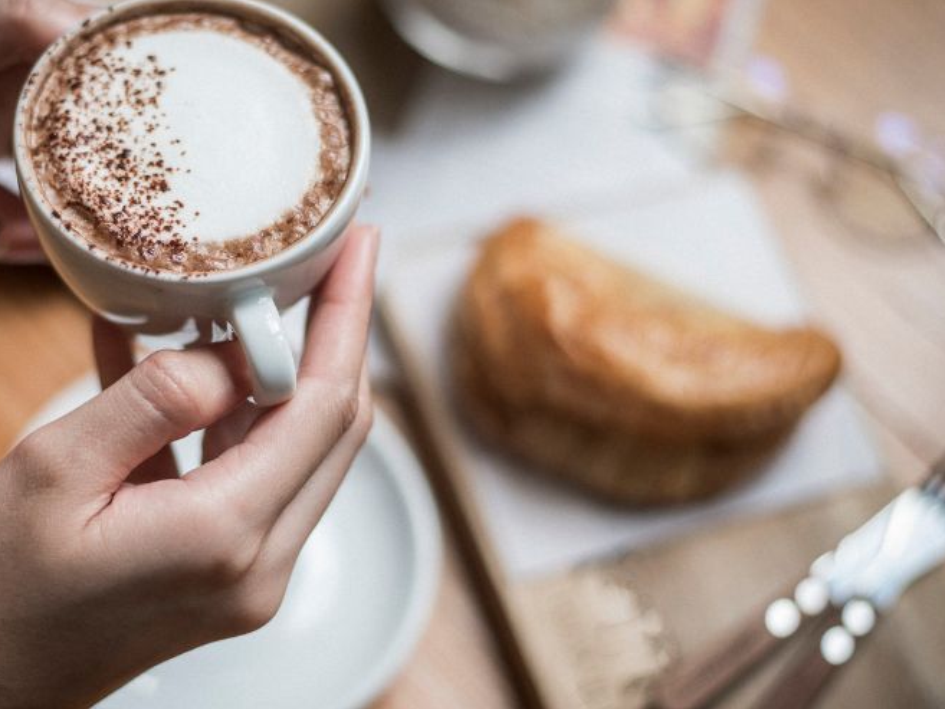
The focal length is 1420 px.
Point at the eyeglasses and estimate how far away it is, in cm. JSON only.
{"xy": [852, 161], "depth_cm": 59.8}
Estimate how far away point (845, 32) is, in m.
0.621
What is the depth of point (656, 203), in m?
0.566
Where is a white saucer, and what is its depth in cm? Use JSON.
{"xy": [309, 629], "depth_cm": 46.3}
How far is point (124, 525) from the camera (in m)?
0.337
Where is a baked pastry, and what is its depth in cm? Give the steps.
Location: (623, 371)
Opposite edges: (453, 319), (793, 426)
Size in pixels = √((793 − 453)² + (426 − 319)²) = 356 px
True size ≈ 12.5 cm
Distance = focal length × true size ÷ size in pixels = 1420 × 12.5 ÷ 356 = 49.9 cm
